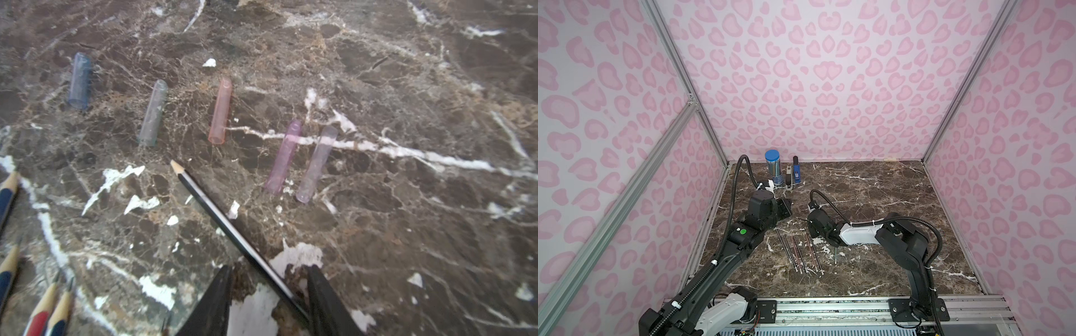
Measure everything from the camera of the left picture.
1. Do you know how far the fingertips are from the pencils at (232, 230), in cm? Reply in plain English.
Measured at the fingertips, my distance to the pencils at (232, 230) is 3.0 centimetres.
